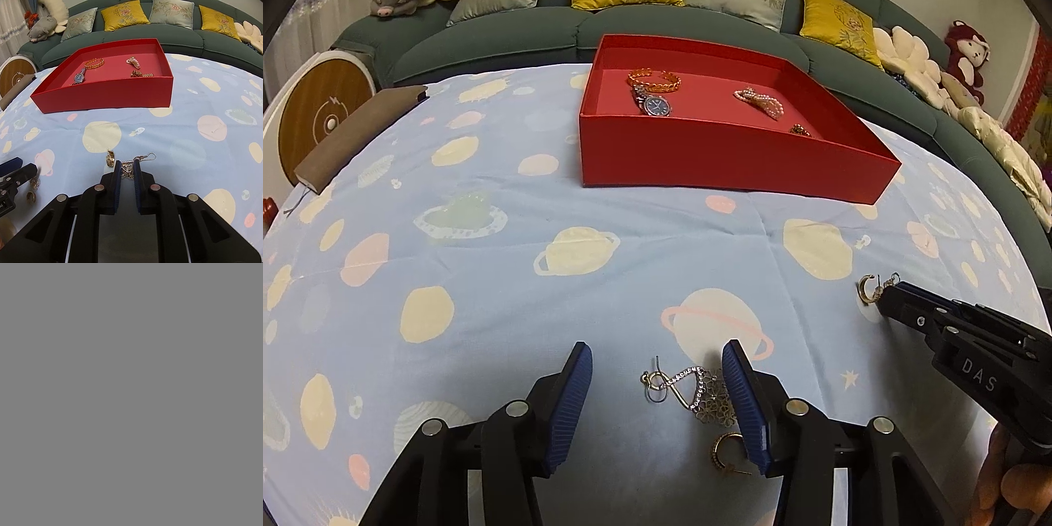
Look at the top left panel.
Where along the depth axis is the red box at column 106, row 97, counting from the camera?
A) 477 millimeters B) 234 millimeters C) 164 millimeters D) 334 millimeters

C

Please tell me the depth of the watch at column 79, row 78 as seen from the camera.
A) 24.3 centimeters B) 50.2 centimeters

A

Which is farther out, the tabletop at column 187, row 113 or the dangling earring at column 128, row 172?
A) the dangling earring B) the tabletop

B

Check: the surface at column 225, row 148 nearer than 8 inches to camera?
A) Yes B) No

A

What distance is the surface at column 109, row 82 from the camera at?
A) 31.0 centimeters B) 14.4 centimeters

B

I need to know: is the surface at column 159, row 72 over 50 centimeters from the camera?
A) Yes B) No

B

